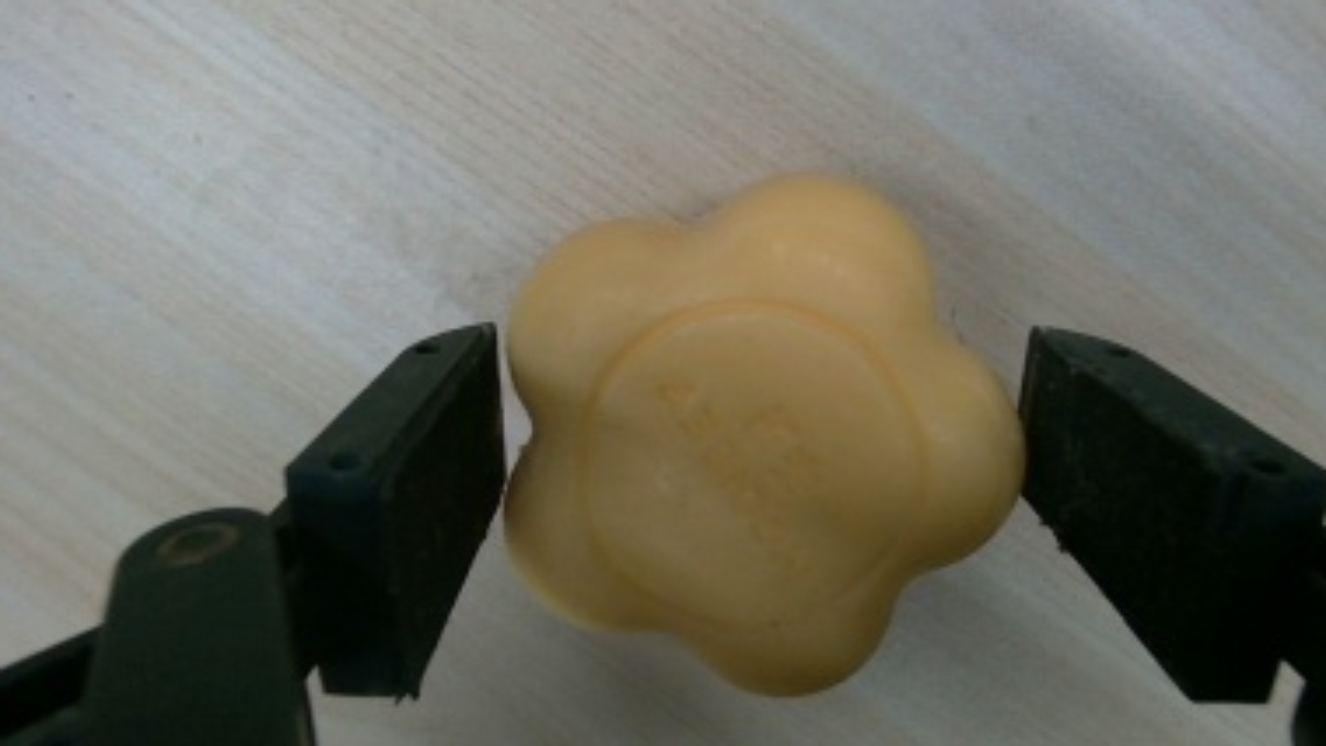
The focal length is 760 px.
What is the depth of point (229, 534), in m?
0.065
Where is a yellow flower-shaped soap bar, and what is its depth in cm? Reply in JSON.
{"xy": [757, 446], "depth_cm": 7.7}
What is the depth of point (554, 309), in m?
0.079
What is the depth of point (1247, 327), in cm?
11.7
